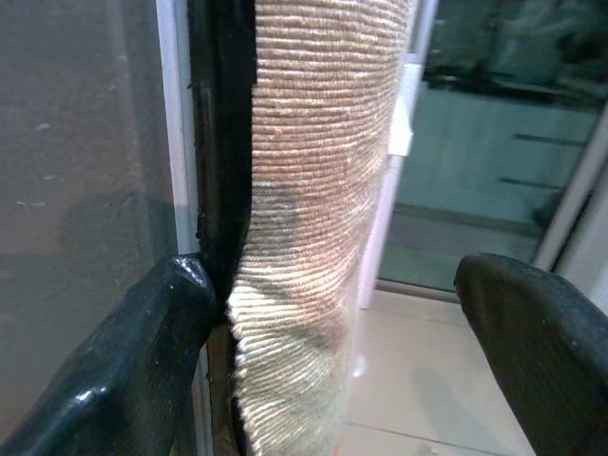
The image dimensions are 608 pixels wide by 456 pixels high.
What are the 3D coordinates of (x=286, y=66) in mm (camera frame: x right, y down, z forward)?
(-4, -28, 67)

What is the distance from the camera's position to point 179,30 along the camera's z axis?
73 mm

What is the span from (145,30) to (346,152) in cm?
4.6

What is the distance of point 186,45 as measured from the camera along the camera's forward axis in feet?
0.24

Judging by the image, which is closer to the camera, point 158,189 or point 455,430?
point 158,189

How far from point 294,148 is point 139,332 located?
0.04 meters

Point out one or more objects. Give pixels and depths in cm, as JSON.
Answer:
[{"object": "black door seal", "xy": [220, 151], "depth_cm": 7.2}]

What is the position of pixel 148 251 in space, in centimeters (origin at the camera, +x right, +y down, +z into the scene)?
(-4.2, 0.6, 10.1)

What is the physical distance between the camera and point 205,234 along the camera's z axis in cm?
8.2

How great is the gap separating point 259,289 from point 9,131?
0.218ft

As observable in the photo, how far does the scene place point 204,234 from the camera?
0.08 metres

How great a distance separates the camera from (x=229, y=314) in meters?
0.09

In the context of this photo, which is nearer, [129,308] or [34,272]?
[129,308]

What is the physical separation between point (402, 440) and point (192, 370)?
0.95 m

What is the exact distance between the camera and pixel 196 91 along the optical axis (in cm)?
6.9

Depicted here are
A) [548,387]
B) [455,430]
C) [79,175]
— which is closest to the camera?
[548,387]

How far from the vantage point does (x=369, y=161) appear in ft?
0.30

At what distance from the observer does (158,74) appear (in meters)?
0.08
